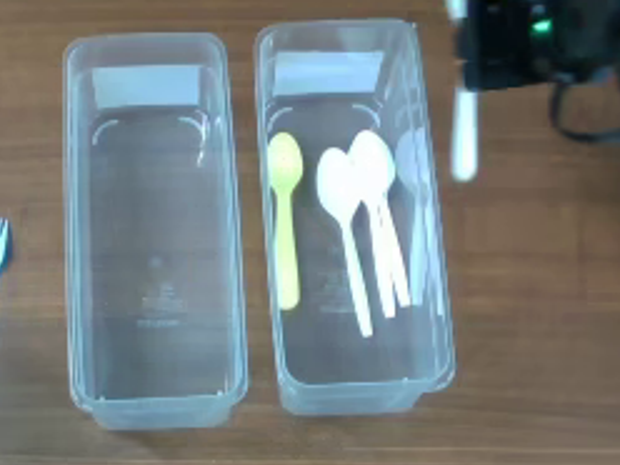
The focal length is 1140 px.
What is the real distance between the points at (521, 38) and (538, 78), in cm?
4.2
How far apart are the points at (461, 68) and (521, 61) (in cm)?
3.7
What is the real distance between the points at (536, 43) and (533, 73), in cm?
3.3
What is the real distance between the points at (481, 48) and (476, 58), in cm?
0.7
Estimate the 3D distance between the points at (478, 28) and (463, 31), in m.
0.010
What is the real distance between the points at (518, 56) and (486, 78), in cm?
2.4
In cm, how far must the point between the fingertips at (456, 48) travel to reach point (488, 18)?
10.5
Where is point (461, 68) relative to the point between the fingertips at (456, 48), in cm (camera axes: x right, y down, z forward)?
-1.9, 4.0, -9.5
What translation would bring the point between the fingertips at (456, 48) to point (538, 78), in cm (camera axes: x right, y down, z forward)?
3.2, 4.5, -9.0
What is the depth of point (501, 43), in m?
0.720
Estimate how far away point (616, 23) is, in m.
0.569
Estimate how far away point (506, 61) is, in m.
0.725
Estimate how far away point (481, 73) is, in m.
0.723
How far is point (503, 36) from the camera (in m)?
0.715
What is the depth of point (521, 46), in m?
0.702
